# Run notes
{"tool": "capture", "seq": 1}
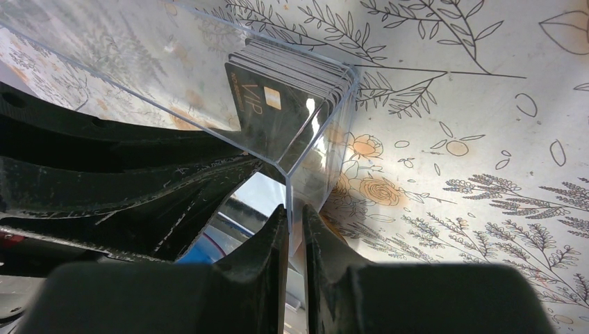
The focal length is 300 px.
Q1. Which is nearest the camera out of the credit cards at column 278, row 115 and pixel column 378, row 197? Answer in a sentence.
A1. It looks like the credit cards at column 278, row 115 is nearer.

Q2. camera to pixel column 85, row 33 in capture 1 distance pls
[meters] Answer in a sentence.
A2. That's 0.249 m.

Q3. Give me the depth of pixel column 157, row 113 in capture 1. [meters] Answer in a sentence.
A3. That's 0.297 m.

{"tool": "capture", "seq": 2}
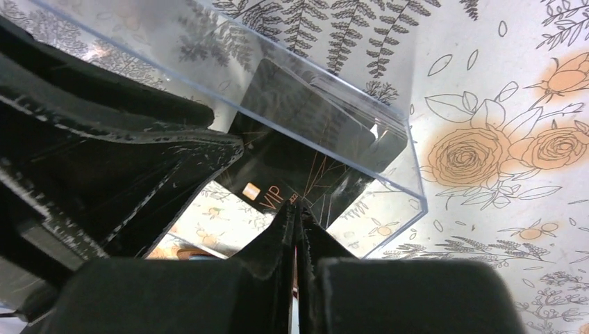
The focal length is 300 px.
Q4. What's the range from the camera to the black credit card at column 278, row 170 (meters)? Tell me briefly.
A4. Somewhere near 0.161 m.

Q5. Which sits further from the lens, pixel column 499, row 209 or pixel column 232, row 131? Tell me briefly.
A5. Probably pixel column 499, row 209.

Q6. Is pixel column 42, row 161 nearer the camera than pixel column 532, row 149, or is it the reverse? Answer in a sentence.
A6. That's pixel column 42, row 161.

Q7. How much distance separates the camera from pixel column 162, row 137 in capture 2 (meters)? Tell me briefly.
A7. 0.109 m from the camera.

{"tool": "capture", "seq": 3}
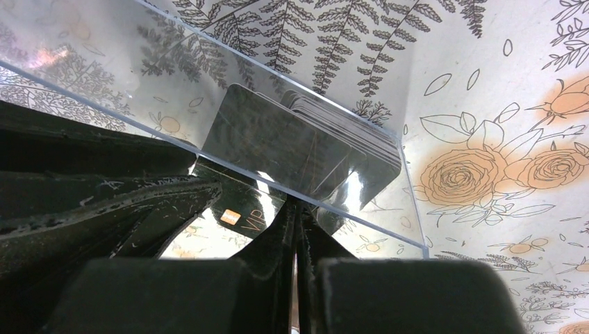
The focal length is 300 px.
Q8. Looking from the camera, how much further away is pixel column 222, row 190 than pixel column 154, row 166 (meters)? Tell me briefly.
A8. Around 0.025 m, I think.

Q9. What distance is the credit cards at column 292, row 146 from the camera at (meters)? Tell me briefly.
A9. 0.119 m or so.

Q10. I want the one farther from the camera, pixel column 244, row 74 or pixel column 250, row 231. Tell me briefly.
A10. Farther: pixel column 250, row 231

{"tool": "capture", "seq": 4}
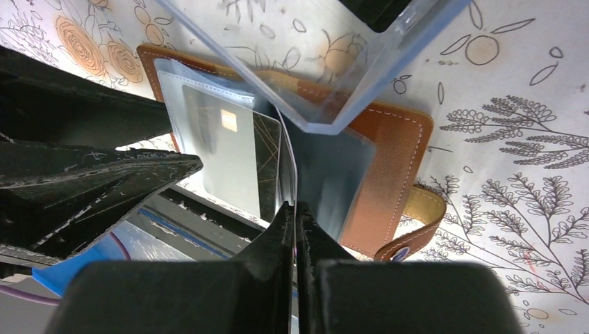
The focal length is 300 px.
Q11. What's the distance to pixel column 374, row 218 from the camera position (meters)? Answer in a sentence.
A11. I'd say 0.163 m.

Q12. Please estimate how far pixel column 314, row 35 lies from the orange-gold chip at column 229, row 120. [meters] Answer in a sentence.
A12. I get 0.064 m.

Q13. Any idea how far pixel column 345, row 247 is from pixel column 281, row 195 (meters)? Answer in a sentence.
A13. It's about 0.057 m.

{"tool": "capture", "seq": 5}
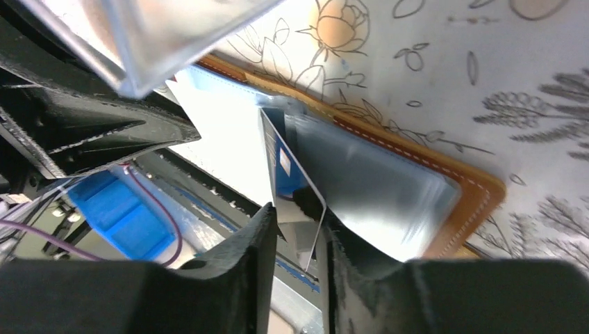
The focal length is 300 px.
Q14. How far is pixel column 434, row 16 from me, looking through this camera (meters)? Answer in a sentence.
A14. The depth is 0.071 m.

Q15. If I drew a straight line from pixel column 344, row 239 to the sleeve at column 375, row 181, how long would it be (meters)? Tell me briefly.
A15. Around 0.031 m.

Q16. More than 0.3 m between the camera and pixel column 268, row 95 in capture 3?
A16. No

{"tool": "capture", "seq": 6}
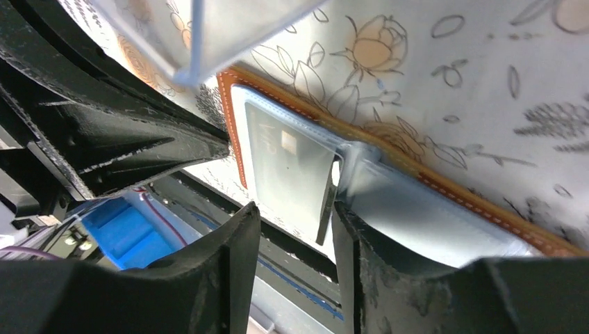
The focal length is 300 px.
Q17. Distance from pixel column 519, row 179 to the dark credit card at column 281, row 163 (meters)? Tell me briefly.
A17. approx 0.098 m

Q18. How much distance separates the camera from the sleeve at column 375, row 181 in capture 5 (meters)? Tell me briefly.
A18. 0.116 m from the camera.

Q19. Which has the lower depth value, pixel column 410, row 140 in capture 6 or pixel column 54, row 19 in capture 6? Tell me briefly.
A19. Pixel column 410, row 140 in capture 6.

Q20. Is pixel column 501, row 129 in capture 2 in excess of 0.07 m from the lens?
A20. Yes

